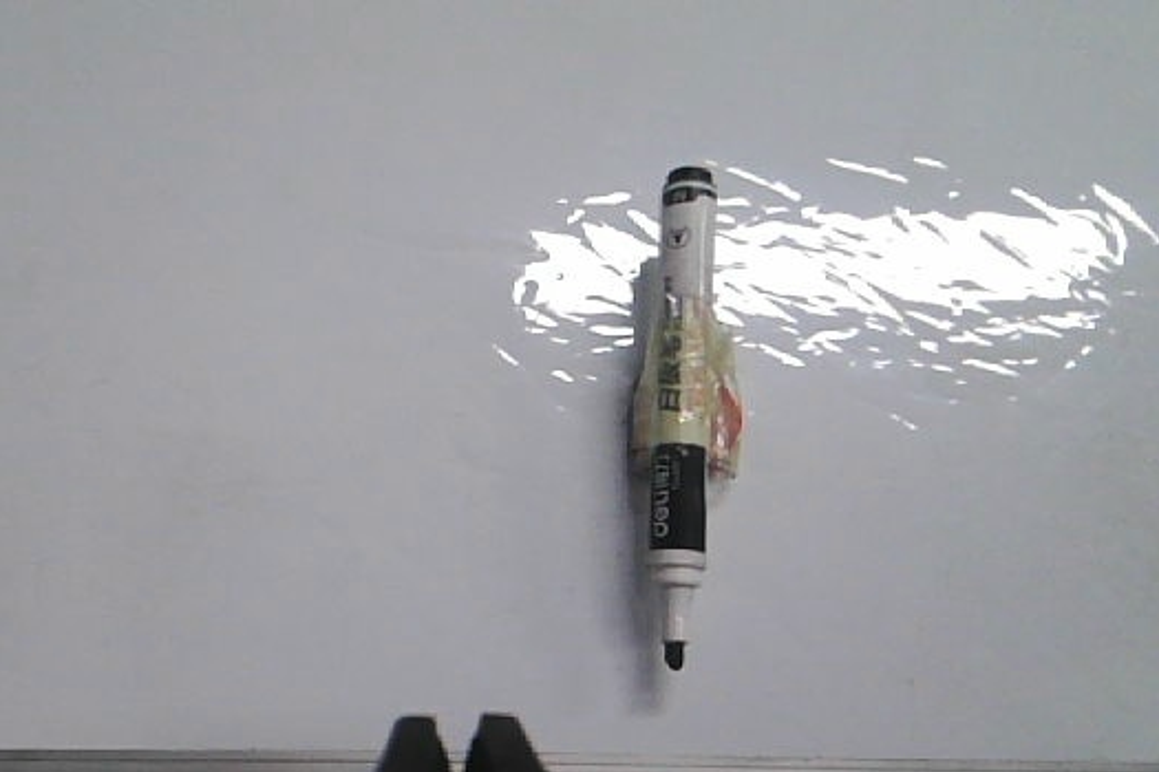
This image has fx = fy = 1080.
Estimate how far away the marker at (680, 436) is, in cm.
29.3
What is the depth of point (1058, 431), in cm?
31.6
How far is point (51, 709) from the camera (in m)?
0.285
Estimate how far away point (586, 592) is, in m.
0.297
